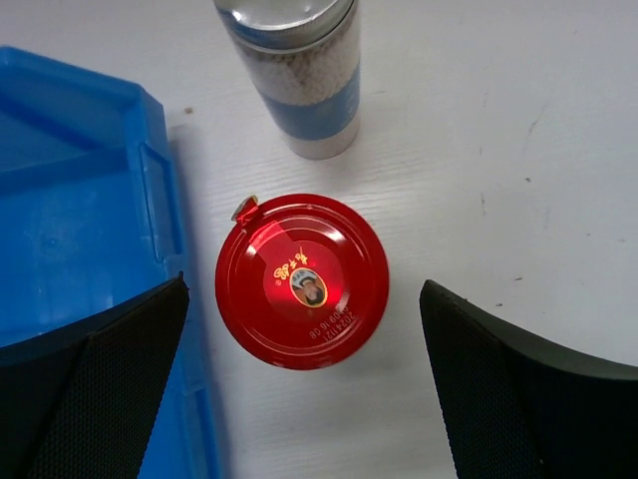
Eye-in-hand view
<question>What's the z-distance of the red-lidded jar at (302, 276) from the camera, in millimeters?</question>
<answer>144 mm</answer>
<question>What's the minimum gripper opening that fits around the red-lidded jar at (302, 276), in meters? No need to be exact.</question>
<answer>0.07 m</answer>
